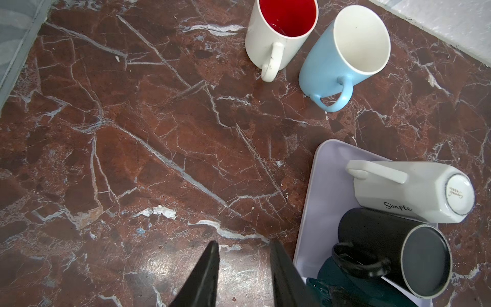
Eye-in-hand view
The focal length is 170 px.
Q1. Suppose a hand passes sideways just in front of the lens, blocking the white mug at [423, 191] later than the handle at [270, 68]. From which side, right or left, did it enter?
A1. left

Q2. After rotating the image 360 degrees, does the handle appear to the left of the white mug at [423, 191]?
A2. yes

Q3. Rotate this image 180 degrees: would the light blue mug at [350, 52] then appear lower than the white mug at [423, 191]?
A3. yes

